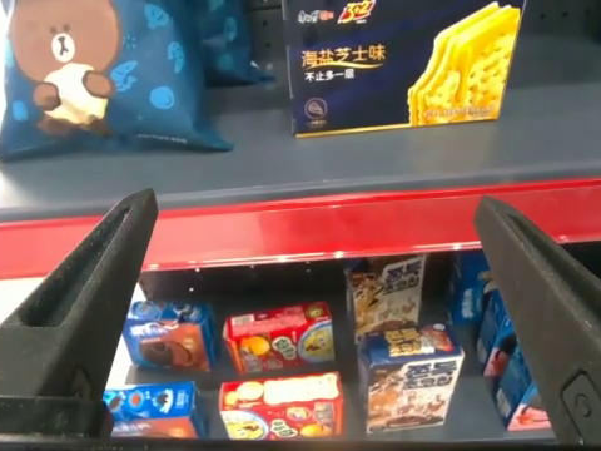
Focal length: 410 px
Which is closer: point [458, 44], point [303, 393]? point [458, 44]
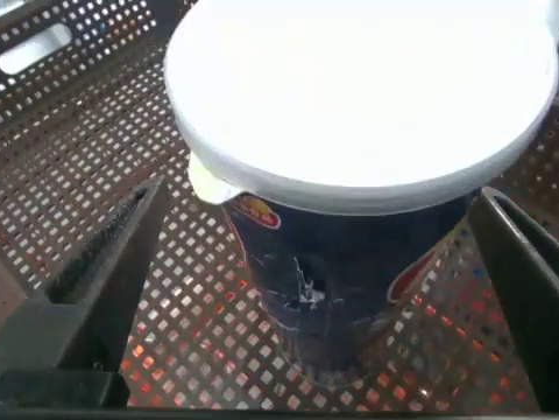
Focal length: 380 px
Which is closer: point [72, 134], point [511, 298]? point [511, 298]
